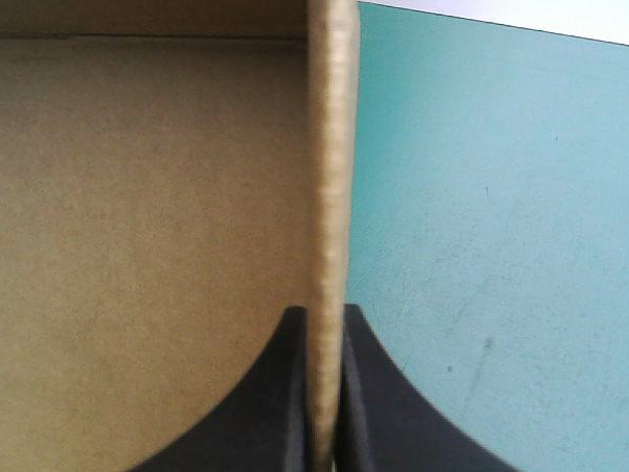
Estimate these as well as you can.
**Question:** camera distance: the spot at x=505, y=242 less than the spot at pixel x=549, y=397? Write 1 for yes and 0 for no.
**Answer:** 0

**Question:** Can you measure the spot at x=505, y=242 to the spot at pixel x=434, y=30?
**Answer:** Looks like 0.280 m.

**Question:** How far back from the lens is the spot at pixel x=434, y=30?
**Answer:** The depth is 0.589 m.

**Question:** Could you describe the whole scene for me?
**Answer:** A plain brown surface fills the left side, and a teal-blue surface with a few small dark specks fills most of the right. A blurry tan edge runs from top to bottom between them, with a dark, pointed shape around its lower end. A pale strip shows in the top right corner.

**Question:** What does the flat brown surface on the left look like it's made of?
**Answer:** It looks like cardboard or a similar brown fiberboard.

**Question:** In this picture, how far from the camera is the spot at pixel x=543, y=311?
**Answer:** Roughly 0.427 m.

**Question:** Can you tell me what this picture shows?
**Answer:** It is a close-up of a brown, cardboard-like surface on the left and a teal-blue surface on the right, with a blurry tan vertical edge between them and a dark shape at the bottom.

